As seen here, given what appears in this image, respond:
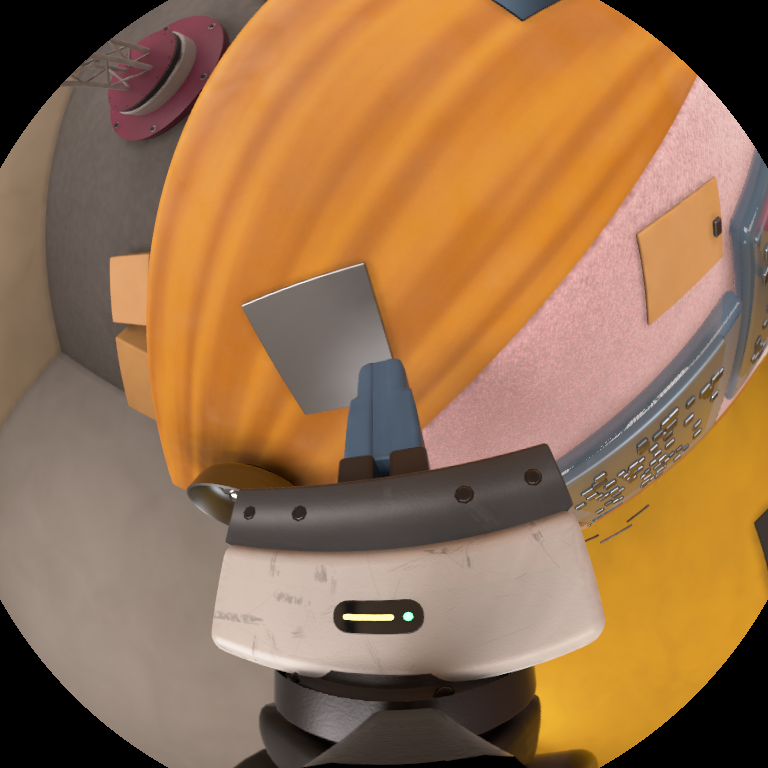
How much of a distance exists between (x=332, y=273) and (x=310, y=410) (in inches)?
4.28

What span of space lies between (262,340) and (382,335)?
77 millimetres

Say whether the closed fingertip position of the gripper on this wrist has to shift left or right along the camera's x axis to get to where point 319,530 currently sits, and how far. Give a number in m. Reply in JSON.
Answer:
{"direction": "left", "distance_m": 0.019}

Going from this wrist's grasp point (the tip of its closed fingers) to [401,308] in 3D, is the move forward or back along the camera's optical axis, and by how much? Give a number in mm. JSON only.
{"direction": "forward", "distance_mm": 19}

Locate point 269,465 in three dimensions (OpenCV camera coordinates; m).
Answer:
(-0.124, 0.088, 0.259)

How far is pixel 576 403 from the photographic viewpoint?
206mm

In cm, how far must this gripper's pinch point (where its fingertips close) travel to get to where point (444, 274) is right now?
7.2

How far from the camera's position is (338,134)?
8.5 centimetres

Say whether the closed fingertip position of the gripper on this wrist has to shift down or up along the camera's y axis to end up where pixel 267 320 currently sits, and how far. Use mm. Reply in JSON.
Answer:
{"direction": "up", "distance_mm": 42}

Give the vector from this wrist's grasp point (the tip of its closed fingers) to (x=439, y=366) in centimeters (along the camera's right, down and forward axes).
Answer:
(3.6, -1.5, 4.8)

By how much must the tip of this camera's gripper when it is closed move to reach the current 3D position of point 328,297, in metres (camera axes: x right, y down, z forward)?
(-0.034, -0.052, 0.010)

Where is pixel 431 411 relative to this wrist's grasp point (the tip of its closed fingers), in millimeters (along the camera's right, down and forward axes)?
(35, 19, 77)

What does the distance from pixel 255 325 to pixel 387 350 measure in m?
0.09

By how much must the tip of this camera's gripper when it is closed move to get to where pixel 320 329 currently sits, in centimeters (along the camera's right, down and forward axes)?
(-4.1, -3.6, 2.3)

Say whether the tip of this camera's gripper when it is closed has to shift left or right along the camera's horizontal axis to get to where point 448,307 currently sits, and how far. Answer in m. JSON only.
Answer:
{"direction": "right", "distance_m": 0.036}

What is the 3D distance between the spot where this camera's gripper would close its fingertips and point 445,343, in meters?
0.06

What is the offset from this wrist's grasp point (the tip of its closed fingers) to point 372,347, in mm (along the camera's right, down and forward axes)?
(-10, -26, 33)

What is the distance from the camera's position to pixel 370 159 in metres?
0.10

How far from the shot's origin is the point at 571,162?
0.09m

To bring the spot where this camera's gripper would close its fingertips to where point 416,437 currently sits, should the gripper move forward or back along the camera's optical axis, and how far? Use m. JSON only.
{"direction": "back", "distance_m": 0.049}
